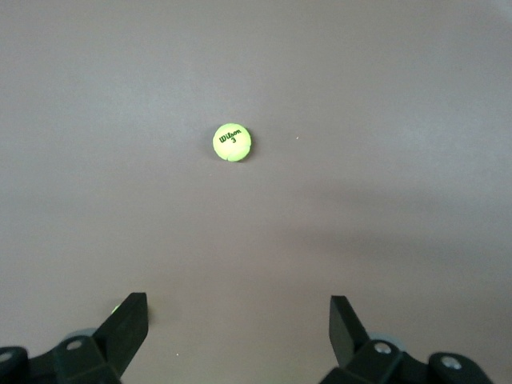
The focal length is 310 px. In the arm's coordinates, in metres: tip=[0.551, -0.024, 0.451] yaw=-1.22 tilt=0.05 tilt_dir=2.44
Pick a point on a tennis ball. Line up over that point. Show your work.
Tennis ball: pixel (232, 139)
Going straight down, the gripper lands at: (263, 200)
Gap right in the picture: about -0.050 m
Gap up in the picture: about 0.117 m
Picture right, in the arm's axes = (cos(yaw), sin(yaw)) = (cos(-1.22), sin(-1.22)) = (0.344, -0.939)
Picture up, in the arm's axes = (-sin(yaw), cos(yaw)) = (0.939, 0.344)
Move = gap right * picture right + gap up * picture up = -0.050 * (0.344, -0.939) + 0.117 * (0.939, 0.344) = (0.093, 0.087) m
New position = tip + move = (0.551, -0.024) + (0.093, 0.087) = (0.644, 0.063) m
Distance to move = sqrt(0.093^2 + 0.087^2) = 0.127 m
Lined up before moving (within 0.02 m)? 0.127 >= 0.02, so no
